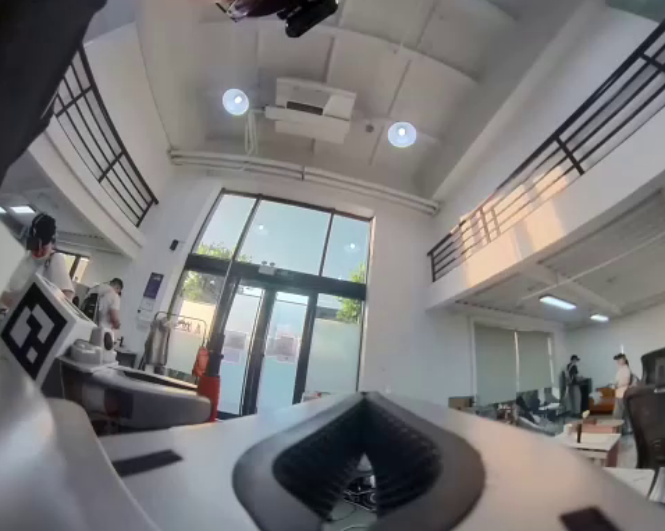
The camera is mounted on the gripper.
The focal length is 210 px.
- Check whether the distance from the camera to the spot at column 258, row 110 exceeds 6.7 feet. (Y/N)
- Y
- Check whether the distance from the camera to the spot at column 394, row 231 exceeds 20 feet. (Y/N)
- N
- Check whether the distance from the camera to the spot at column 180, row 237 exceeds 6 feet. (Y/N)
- Y
